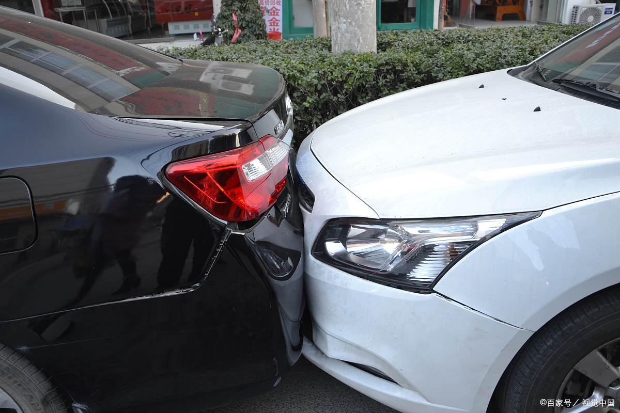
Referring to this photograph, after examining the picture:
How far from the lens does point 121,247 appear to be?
143 cm

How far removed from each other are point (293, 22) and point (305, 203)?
35.4ft

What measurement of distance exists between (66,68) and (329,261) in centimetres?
118

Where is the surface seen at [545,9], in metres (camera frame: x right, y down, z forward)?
(7.04, -5.88, 14.16)

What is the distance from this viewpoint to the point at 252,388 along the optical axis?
5.50 feet

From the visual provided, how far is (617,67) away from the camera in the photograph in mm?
2260

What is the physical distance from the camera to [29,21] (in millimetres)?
2127

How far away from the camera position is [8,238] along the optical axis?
1.37m

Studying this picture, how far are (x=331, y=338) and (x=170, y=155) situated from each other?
0.87 m

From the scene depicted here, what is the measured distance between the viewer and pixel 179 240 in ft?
4.82

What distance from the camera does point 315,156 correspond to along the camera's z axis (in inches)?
85.4

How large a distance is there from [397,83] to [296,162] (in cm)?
242

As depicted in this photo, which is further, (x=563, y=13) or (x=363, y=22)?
(x=563, y=13)

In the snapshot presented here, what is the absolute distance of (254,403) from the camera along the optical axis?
7.02 feet

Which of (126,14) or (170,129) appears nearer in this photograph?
(170,129)

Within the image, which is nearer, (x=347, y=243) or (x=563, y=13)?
(x=347, y=243)

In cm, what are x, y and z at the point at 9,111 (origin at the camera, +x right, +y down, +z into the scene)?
(-91, -29, 144)

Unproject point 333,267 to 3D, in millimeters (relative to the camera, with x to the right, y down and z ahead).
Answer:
(84, 218, 1691)

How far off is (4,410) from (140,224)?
0.83 m

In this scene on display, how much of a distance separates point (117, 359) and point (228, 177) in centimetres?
68

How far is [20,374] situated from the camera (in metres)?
1.48

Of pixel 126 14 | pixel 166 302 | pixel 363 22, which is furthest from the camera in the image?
pixel 126 14

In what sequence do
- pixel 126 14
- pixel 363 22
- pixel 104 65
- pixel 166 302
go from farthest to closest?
1. pixel 126 14
2. pixel 363 22
3. pixel 104 65
4. pixel 166 302
